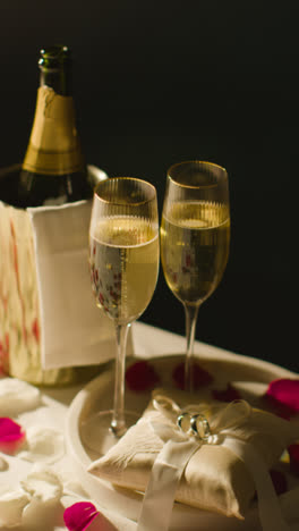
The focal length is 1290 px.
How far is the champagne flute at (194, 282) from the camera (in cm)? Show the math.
Edges: (190, 161), (190, 389)
True size ≈ 22.4 cm
Size in the image = 389 - 161 = 228 px
Depth = focal length · true size / size in the image = 1290 · 22.4 / 228 = 126.7 cm
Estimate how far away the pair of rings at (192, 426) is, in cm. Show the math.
Edges: (177, 417), (211, 434)
True size ≈ 3.6 cm
Size in the image = √((211 - 177)² + (434 - 417)²) = 38 px
Depth = focal length · true size / size in the image = 1290 · 3.6 / 38 = 122.2 cm
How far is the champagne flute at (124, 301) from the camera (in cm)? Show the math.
Edges: (119, 176), (112, 445)
True size ≈ 25.5 cm
Size in the image = √((119 - 112)² + (445 - 176)²) = 269 px
Depth = focal length · true size / size in the image = 1290 · 25.5 / 269 = 122.3 cm
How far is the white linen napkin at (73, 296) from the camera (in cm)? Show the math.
Edges: (66, 204), (79, 366)
True size ≈ 16.9 cm
Size in the image = √((79 - 66)² + (366 - 204)²) = 163 px
Depth = focal length · true size / size in the image = 1290 · 16.9 / 163 = 133.7 cm
